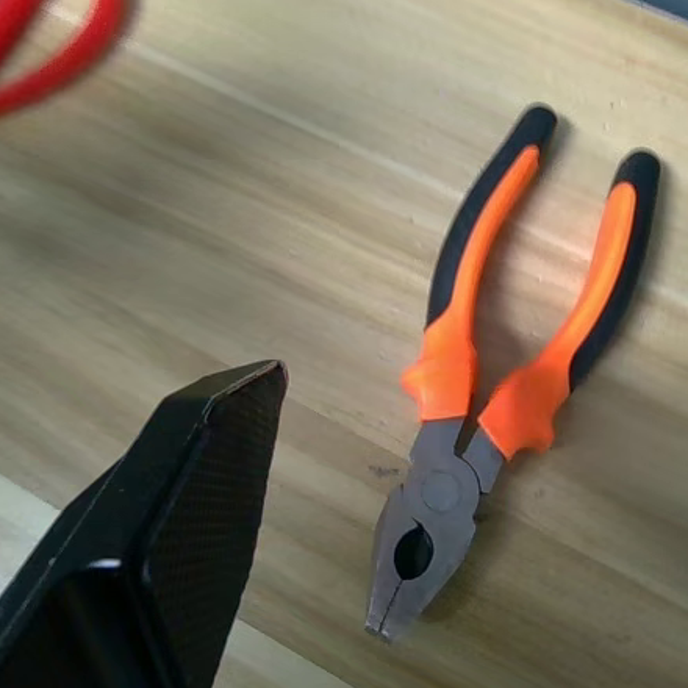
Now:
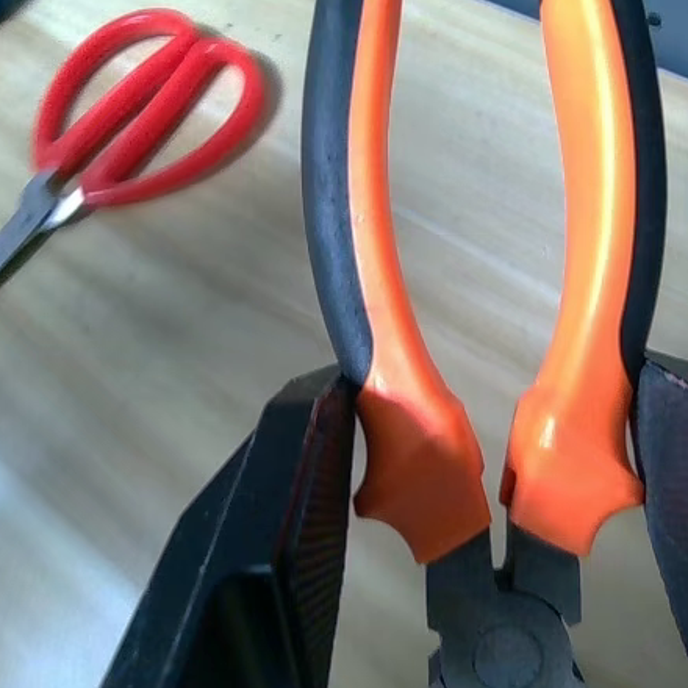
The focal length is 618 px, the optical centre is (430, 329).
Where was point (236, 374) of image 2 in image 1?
[130, 286]
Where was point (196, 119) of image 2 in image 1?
[45, 24]
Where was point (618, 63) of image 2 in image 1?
moved
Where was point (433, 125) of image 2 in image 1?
[306, 27]
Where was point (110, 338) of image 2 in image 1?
out of view
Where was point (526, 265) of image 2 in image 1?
[409, 159]
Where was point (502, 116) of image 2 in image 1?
[375, 15]
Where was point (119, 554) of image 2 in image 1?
[30, 473]
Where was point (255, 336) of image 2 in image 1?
[145, 248]
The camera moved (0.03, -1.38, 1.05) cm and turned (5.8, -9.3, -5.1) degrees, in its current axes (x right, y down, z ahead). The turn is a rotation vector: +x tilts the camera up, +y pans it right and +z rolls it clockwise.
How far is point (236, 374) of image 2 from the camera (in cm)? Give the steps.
Same point in image 1: (130, 286)
Lens distortion: small
Corrected for the turn = (130, 286) rotated by (-5.8, 9.3, 5.1) degrees = (249, 329)
Parallax in y = 329 - 374 = -45 px
Pixels from centre = 329 - 329 = 0 px
Depth = (focal length × move down - pixels from centre × move ahead) / parallax = (618 × (-1.38) - 0 × 1.05) / (-45) = (-852.84 - 0) / (-45) = -852.84 / (-45) = 19.0 cm
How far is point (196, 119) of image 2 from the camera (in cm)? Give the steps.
Same point in image 1: (45, 24)
Lens distortion: small
Corrected for the turn = (45, 24) rotated by (-5.8, 9.3, 5.1) degrees = (207, 93)
Parallax in y = 93 - 119 = -26 px
Pixels from centre = 93 - 329 = -236 px
Depth = (focal length × move down - pixels from centre × move ahead) / parallax = (618 × (-1.38) - (-236) × 1.05) / (-26) = (-852.84 - (-247.8)) / (-26) = -605.04 / (-26) = 23.3 cm
